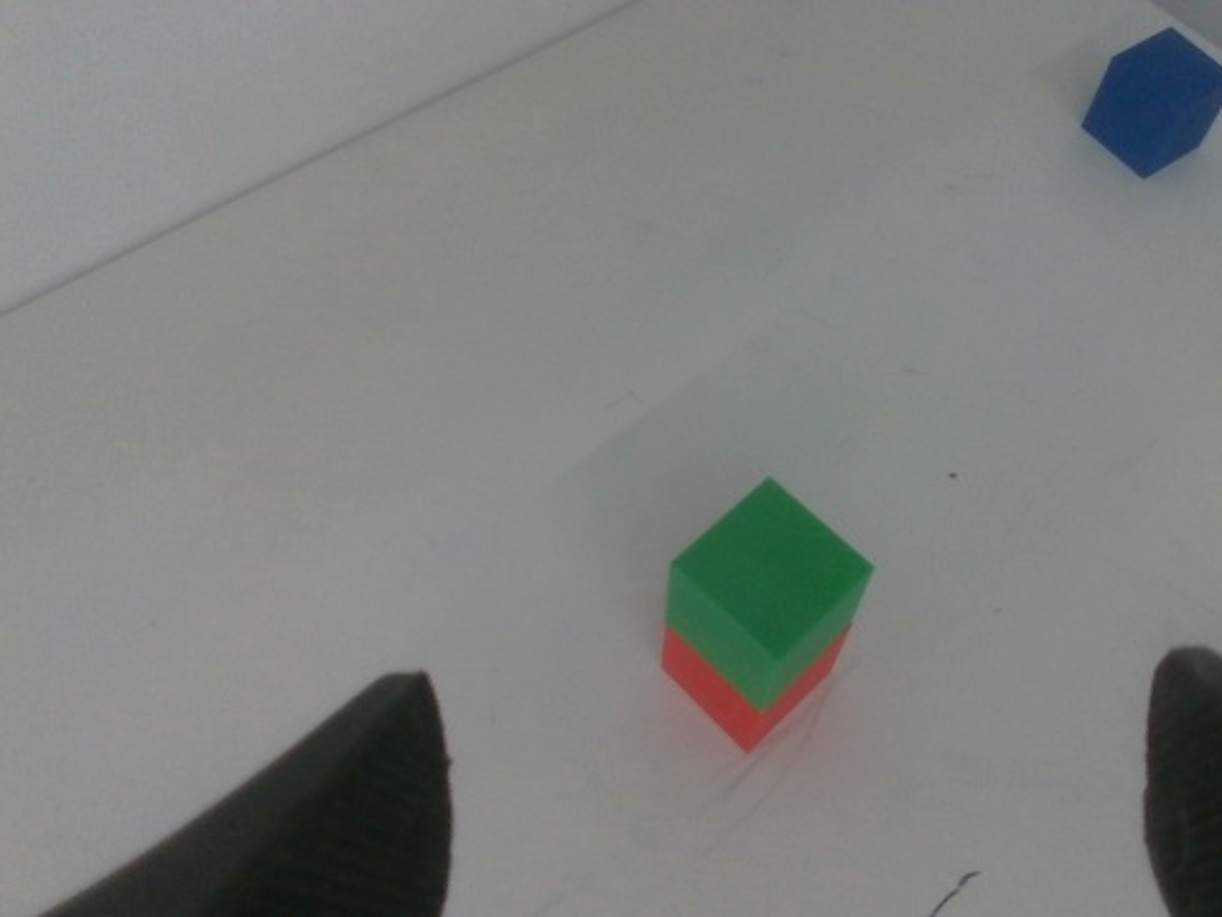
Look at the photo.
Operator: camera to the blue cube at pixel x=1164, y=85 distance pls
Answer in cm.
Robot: 63.6 cm
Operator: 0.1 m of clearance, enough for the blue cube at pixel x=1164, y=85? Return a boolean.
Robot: True
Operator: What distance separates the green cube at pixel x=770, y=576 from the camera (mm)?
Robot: 375 mm
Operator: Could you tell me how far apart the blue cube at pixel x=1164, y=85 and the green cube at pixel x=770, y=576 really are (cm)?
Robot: 41.8 cm
